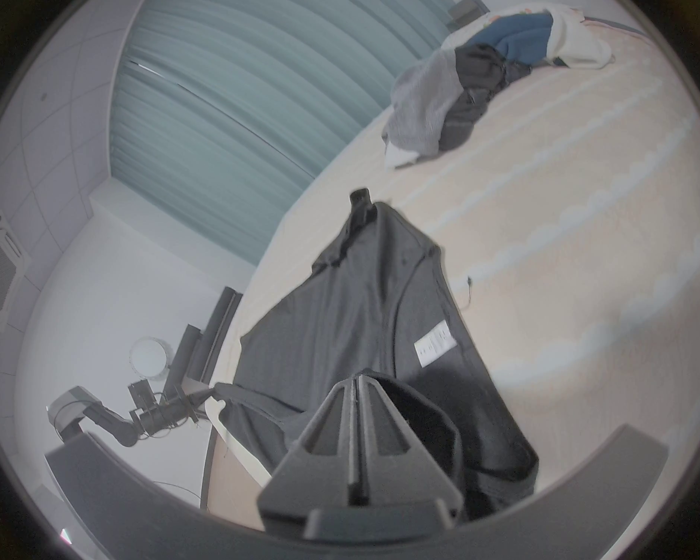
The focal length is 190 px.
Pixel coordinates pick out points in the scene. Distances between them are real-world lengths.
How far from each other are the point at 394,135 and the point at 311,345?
1.075ft

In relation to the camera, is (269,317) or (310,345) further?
(269,317)

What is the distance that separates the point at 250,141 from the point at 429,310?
184.1cm

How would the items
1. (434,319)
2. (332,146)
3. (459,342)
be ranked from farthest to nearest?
(332,146) > (434,319) > (459,342)

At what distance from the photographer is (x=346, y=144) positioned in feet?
4.25

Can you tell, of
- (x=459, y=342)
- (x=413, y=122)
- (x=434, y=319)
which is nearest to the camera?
(x=459, y=342)

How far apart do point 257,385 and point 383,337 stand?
30.3cm

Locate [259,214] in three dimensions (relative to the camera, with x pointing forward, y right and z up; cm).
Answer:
(186.7, -95.9, 68.3)

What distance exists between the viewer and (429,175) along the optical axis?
23.6cm

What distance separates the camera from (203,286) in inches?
80.73

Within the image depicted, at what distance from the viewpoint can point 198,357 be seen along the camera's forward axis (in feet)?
5.48

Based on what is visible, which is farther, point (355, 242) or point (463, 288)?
point (355, 242)

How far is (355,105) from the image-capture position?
3.471ft

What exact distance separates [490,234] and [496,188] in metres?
0.06

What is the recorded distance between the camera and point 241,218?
6.253ft

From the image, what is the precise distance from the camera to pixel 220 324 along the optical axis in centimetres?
196.2

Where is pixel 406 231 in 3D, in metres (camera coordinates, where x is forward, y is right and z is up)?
(0.209, 0.063, 0.054)

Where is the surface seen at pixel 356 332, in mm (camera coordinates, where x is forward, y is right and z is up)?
(192, 7, -53)

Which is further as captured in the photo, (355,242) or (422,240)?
(355,242)

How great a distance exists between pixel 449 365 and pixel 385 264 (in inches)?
4.70

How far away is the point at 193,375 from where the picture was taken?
5.134ft

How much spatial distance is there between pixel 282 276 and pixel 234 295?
2.07 metres

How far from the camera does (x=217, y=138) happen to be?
1209 millimetres
